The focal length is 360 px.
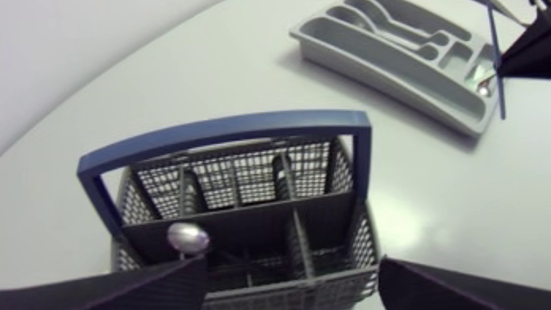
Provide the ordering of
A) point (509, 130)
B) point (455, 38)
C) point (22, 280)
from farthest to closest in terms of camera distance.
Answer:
point (455, 38) → point (509, 130) → point (22, 280)

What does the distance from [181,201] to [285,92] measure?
312mm

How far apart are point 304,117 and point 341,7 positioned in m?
0.511

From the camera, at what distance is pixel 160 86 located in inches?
24.00

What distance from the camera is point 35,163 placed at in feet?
1.675

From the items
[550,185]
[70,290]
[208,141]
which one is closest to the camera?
[70,290]

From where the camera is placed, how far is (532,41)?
26.0cm

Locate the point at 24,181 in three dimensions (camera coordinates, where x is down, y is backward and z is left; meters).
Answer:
(0.036, -0.488, 0.416)

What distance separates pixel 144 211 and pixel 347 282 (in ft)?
0.718

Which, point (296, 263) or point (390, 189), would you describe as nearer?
point (296, 263)

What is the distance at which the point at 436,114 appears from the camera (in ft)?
1.669

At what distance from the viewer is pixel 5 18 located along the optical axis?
0.446 m

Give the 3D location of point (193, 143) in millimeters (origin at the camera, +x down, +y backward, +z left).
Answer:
(-8, -221, 51)

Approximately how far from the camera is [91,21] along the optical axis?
1.954 ft

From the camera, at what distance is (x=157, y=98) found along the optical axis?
0.588 meters

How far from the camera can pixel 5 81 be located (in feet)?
1.639

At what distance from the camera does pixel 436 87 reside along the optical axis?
554 millimetres

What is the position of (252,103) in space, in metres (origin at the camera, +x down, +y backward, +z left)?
(-0.081, -0.563, 0.036)

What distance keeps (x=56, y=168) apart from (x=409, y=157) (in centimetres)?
54.0

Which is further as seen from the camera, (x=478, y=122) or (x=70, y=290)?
(x=478, y=122)

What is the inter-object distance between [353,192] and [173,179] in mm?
180

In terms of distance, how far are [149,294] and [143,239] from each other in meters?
0.256

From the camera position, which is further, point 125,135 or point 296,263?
point 125,135
